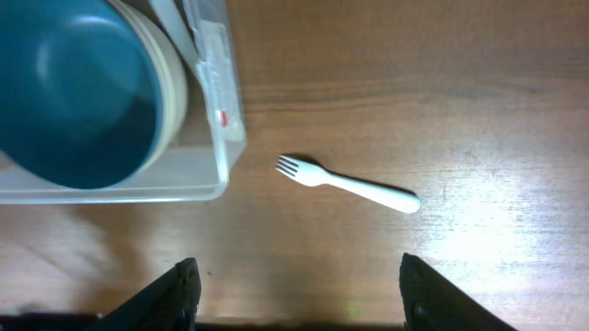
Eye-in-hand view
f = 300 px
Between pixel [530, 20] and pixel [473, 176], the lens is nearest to pixel [530, 20].
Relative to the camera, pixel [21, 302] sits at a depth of 50.2 centimeters.
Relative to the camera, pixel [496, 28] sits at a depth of 25.3 centimeters.
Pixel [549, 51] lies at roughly 25.4 centimeters from the camera.
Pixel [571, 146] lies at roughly 28.1 centimeters from the camera.
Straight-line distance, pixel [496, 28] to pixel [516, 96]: 6.4 centimeters.
